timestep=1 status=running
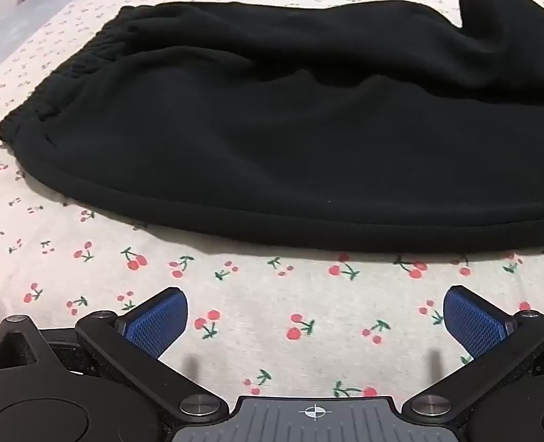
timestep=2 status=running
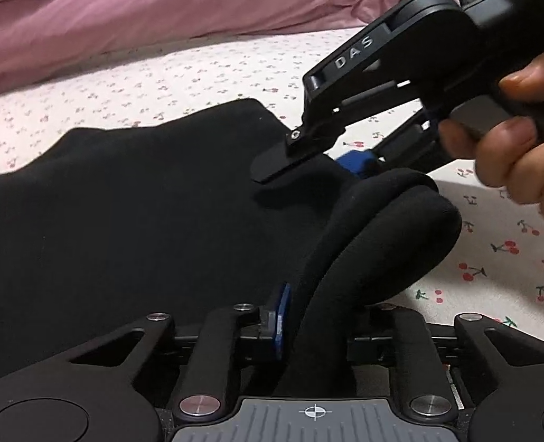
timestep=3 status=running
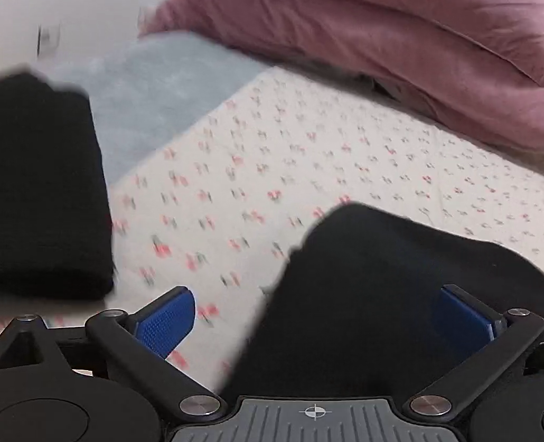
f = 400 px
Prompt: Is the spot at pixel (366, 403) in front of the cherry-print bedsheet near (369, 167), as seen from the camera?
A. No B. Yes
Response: B.

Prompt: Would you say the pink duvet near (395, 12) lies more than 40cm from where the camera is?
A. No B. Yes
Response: B.

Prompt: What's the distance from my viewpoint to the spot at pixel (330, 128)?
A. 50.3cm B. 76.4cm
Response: A.

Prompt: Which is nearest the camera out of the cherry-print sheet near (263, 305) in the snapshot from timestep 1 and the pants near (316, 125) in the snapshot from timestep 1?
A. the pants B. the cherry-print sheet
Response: B.

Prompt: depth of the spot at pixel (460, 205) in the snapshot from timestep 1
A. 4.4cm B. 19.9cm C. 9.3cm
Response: B.

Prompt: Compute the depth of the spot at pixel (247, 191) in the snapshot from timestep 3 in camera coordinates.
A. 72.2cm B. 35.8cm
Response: B.

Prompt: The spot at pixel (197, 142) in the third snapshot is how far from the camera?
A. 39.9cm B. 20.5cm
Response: A.

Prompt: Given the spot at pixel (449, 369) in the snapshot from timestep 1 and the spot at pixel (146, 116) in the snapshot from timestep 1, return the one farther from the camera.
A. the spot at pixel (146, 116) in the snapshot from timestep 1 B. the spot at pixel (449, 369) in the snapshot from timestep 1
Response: A.

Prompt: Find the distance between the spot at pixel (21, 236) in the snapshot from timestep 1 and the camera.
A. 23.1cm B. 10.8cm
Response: A.

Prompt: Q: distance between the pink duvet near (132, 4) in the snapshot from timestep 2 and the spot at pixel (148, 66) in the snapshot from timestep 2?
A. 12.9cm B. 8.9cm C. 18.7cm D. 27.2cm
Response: A.

